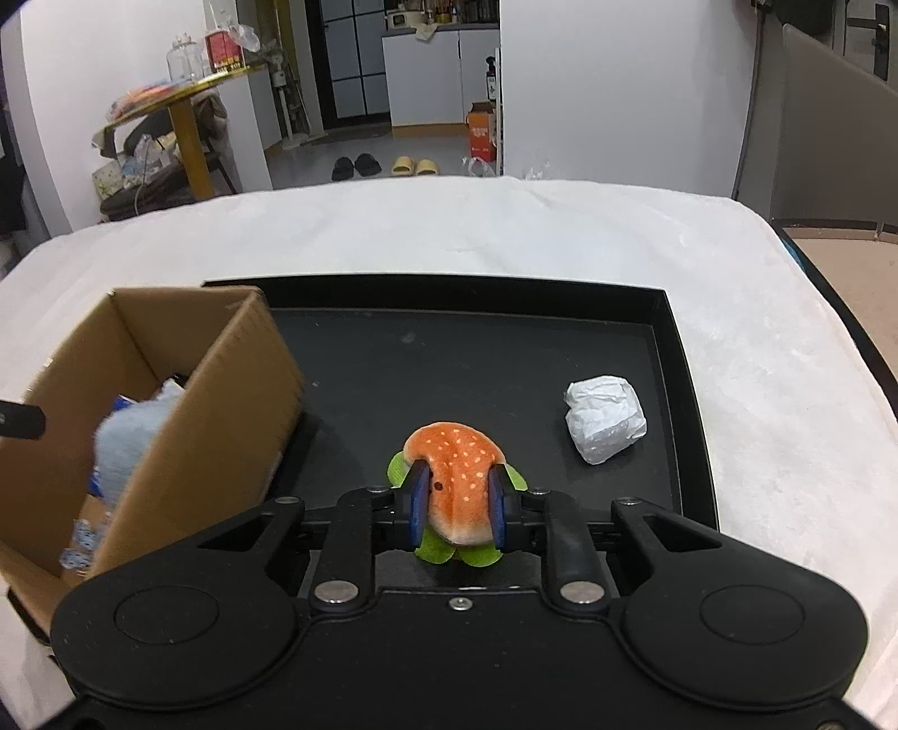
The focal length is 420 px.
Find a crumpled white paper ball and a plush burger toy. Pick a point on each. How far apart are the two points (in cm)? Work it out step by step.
Crumpled white paper ball: pixel (604, 419), depth ~ 22.5 cm
Plush burger toy: pixel (456, 480), depth ~ 13.1 cm
Offset in the image plane ~ 8.3 cm
Depth offset = 22.5 - 13.1 = 9.4 cm
Total distance = sqrt(offset in the image plane**2 + depth offset**2) = sqrt(8.3**2 + 9.4**2) = 12.5 cm
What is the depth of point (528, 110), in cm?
126.4
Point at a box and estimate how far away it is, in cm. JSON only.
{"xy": [152, 405], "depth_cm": 17.4}
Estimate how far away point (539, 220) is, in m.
0.476
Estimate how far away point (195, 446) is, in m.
0.159
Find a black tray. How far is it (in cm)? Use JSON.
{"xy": [483, 360], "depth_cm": 29.7}
